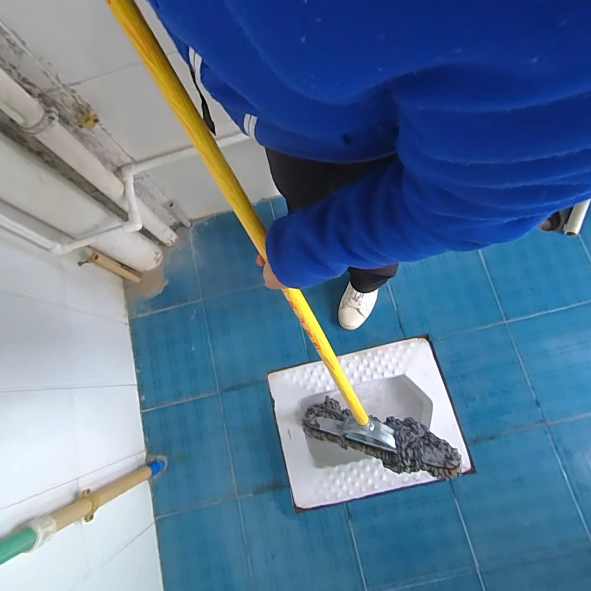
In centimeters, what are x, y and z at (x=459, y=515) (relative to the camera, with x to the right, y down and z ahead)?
(46.3, 62.1, 98.1)

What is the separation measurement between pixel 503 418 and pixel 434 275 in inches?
18.43

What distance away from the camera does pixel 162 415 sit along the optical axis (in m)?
1.10

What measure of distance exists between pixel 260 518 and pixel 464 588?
589 mm

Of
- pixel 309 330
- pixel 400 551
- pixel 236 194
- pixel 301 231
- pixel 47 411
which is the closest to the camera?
pixel 301 231

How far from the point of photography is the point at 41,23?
55.1cm

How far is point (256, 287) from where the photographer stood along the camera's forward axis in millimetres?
1156

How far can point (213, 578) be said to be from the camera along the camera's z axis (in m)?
1.00

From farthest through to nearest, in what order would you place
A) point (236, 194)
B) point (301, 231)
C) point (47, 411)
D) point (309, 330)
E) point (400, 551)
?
point (400, 551)
point (47, 411)
point (309, 330)
point (236, 194)
point (301, 231)

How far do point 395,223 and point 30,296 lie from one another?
87.2 cm

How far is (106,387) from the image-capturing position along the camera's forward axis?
0.99 metres

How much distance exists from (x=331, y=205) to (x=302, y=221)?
0.04 m

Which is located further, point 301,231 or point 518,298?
point 518,298

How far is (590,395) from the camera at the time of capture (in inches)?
39.44

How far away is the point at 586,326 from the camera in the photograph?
3.479ft

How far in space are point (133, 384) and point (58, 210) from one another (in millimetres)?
583

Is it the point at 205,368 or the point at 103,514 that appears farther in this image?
the point at 205,368

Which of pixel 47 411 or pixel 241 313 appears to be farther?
pixel 241 313

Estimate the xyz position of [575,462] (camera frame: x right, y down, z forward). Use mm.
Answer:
(801, 477, 993)

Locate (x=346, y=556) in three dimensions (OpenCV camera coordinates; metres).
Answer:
(0.144, 0.737, 0.981)

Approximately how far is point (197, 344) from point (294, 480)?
1.689 feet

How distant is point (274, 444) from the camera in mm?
1059

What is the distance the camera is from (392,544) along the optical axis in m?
0.98
